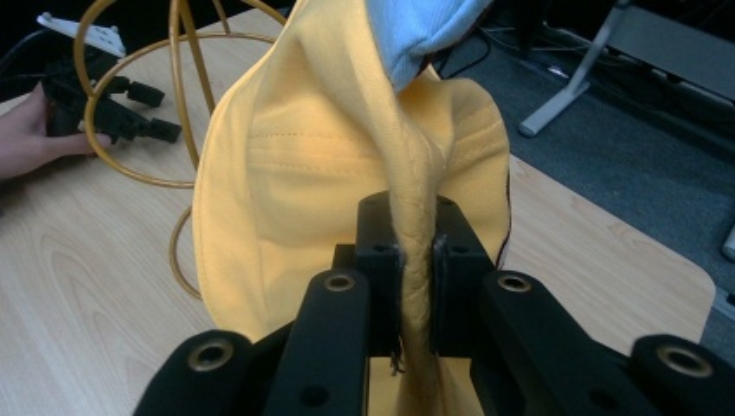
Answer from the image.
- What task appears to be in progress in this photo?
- Gripping a yellow fabric item
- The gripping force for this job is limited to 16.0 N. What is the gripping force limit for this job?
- 16.0 N
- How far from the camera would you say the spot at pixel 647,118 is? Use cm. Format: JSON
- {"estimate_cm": 156.9}
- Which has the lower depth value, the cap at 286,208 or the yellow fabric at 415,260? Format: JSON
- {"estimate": "yellow fabric"}
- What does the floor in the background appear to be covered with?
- The floor appears to be covered with dark blue-grey carpet.
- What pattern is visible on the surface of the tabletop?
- The tabletop has a light wood-grain pattern.
